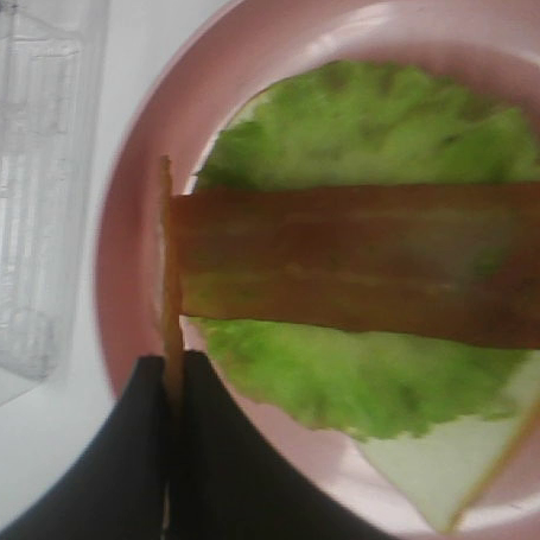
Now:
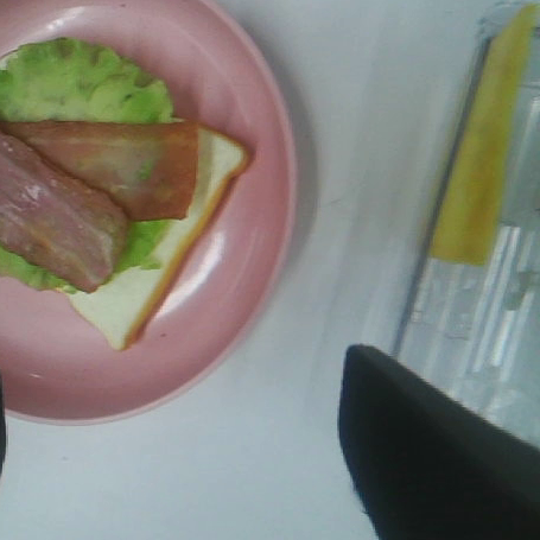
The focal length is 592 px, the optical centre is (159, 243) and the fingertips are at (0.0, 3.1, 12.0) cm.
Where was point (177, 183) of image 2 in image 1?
out of view
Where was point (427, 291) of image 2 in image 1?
out of view
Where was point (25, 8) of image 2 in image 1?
[278, 27]
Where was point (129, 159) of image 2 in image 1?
[461, 242]
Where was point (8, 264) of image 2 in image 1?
[267, 387]
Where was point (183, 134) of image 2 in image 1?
out of view
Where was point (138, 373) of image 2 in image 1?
out of view
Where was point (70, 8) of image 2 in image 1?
[343, 15]
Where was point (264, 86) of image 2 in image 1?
out of view
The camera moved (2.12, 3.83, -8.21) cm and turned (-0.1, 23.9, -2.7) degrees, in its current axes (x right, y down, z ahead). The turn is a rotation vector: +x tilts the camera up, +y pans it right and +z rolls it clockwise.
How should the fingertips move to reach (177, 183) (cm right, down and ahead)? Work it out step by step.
Same point in image 1: out of view, so can't triangulate
Depth by eye: about 25.0 cm
Right of the camera = (x - centre x) * depth / focal length = (177 - 159) * 25.0 / 592 = 0.8 cm
Down from the camera = (y - centre y) * depth / focal length = (183 - 243) * 25.0 / 592 = -2.5 cm
From the fingertips = (right, down, depth) - fingertips = (0.8, -2.5, 25.0) - (0.0, 3.1, 12.0) = (0.8, -5.6, 13.0) cm
Is that point where the fingertips would close? no
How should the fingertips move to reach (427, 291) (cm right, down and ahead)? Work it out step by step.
Same point in image 1: out of view, so can't triangulate
Depth by eye: about 26.8 cm
Right of the camera = (x - centre x) * depth / focal length = (427 - 159) * 26.8 / 592 = 12.1 cm
Down from the camera = (y - centre y) * depth / focal length = (291 - 243) * 26.8 / 592 = 2.2 cm
From the fingertips = (right, down, depth) - fingertips = (12.1, 2.2, 26.8) - (0.0, 3.1, 12.0) = (12.1, -0.9, 14.8) cm
Is that point where the fingertips would close? no
